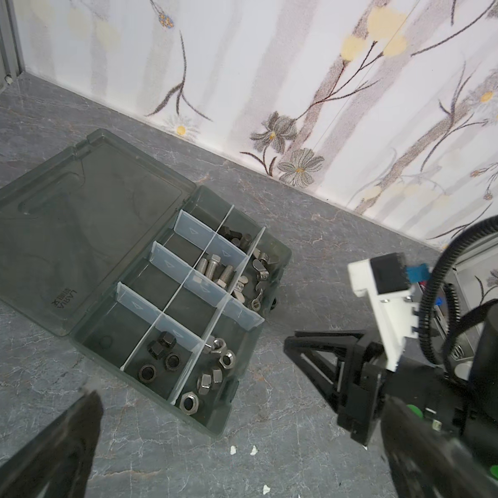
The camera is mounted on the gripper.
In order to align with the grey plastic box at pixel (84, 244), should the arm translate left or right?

left

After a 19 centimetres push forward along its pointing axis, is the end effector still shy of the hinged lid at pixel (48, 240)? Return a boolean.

true

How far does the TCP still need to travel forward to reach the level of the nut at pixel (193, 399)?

about 18.0 centimetres

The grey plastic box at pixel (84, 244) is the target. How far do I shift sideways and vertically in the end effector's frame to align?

21.8 centimetres left, 8.6 centimetres down

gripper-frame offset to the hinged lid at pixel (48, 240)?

25.9 centimetres left, 7.5 centimetres down, 29.0 centimetres forward

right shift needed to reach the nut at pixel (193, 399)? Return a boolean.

false

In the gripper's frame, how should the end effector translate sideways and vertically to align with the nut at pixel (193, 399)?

5.7 centimetres left, 23.5 centimetres down

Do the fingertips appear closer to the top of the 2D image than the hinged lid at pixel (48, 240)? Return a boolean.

false

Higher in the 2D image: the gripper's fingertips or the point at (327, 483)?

the gripper's fingertips

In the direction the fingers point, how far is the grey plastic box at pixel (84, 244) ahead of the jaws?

about 30.3 centimetres

